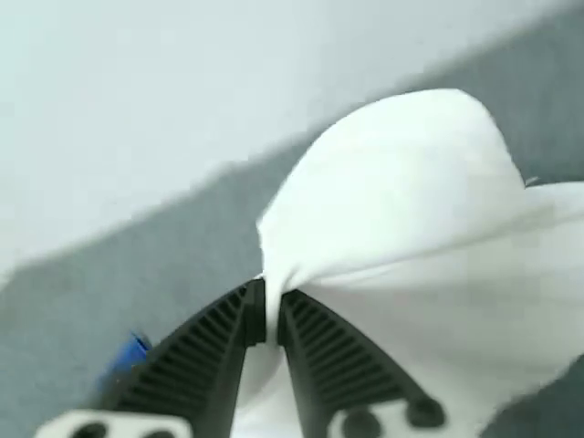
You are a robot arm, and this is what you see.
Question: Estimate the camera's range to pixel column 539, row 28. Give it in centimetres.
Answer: 44.6 cm

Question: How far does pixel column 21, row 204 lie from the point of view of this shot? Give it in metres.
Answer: 0.494 m

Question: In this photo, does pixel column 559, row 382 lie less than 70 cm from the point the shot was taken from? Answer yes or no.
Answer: Yes

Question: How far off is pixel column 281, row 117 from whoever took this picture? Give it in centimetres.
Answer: 49.9 cm

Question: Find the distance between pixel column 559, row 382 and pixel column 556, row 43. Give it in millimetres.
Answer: 342 mm

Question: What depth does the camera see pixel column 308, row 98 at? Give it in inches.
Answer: 19.2 in

